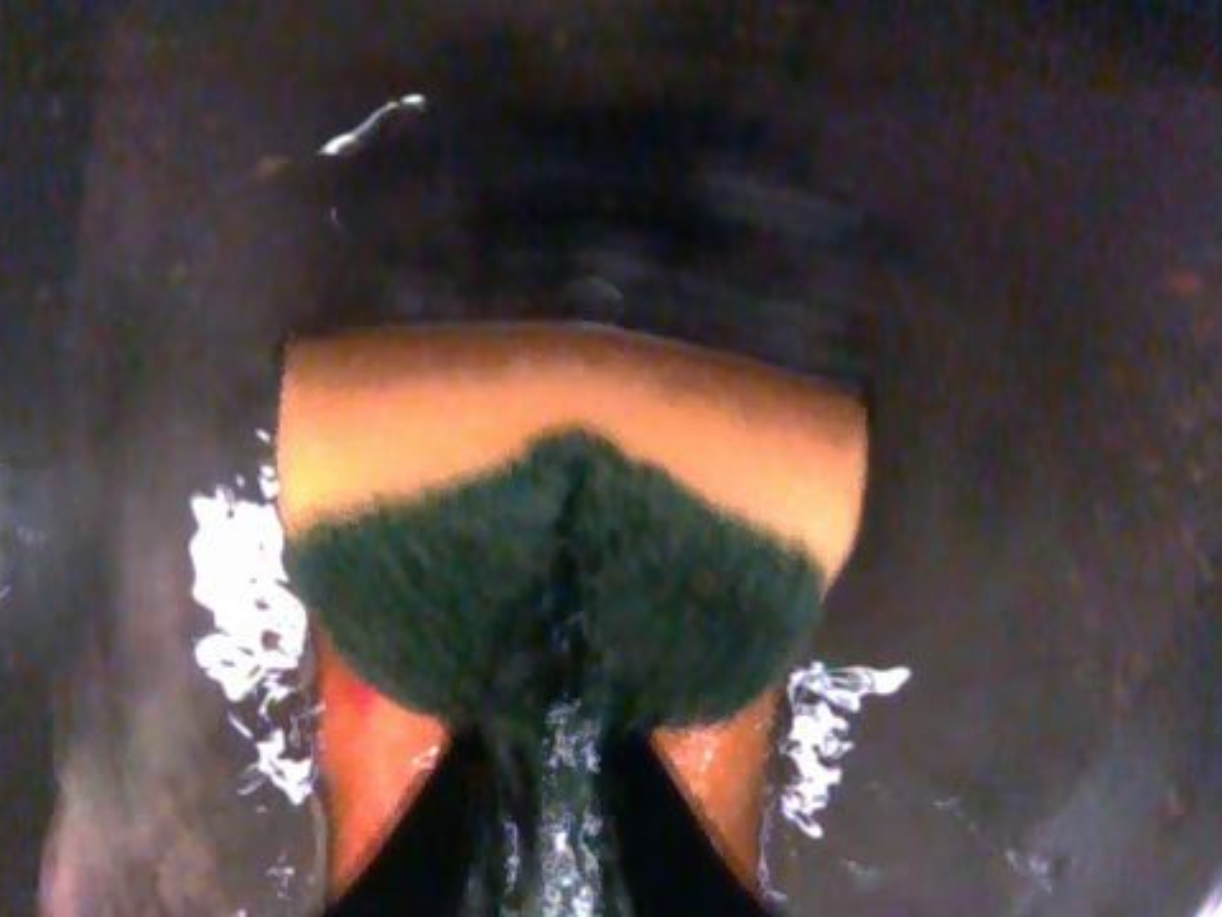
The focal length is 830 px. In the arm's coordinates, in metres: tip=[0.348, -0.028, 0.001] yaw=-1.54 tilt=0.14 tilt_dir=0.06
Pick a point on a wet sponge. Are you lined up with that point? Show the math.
Wet sponge: pixel (568, 574)
Where the gripper would land: (542, 692)
Offset right in the image: about 0.003 m
Offset up in the image: about 0.028 m
Image right, in the arm's axes = (cos(yaw), sin(yaw)) = (cos(-1.54), sin(-1.54)) = (0.031, -1.000)
Image up, in the arm's axes = (-sin(yaw), cos(yaw)) = (1.000, 0.031)
Move = offset right * image right + offset up * image up = 0.003 * (0.031, -1.000) + 0.028 * (1.000, 0.031) = (0.028, -0.002) m
Goal = tip + move = (0.348, -0.028) + (0.028, -0.002) = (0.376, -0.030) m
Distance to move = sqrt(0.028^2 + (-0.002)^2) = 0.028 m
Lined up (within 0.02 m)? 0.028 >= 0.02, so no
